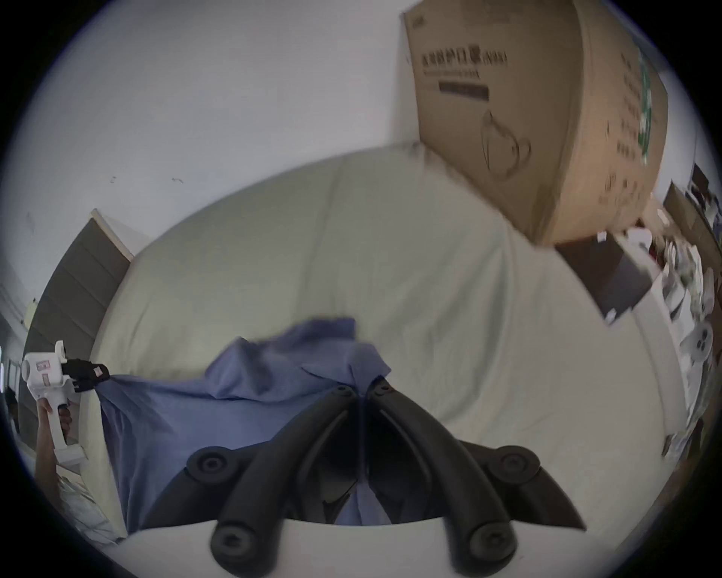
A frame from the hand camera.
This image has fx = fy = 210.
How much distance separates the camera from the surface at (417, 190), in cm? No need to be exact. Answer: 41 centimeters
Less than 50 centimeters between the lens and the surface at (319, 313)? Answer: yep
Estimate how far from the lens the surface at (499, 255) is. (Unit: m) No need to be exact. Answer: 0.28 meters
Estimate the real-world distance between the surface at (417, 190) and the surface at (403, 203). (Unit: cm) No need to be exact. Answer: 6 centimeters
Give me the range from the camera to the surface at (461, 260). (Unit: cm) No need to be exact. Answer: 28 centimeters
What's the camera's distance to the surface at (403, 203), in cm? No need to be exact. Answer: 39 centimeters
